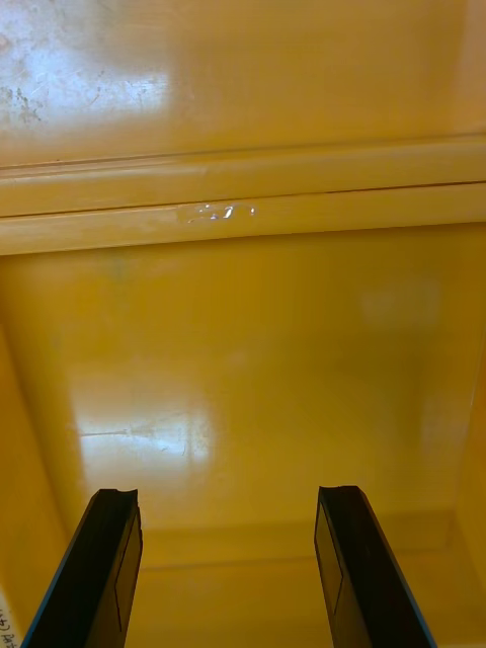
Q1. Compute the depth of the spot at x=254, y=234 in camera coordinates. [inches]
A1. 6.4

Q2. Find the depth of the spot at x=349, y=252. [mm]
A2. 230

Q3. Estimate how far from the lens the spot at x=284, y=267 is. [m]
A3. 0.233

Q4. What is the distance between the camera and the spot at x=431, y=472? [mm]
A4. 286

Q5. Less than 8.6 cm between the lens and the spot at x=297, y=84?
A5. no

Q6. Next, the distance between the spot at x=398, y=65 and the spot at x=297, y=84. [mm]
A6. 51

